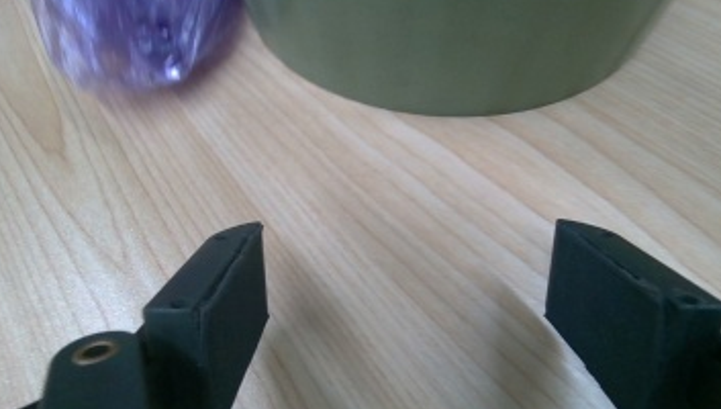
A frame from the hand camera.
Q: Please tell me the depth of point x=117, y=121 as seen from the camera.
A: ~15.0 cm
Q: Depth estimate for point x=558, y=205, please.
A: ~12.4 cm
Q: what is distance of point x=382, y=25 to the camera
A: ~11.9 cm
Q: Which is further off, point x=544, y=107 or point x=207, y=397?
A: point x=544, y=107
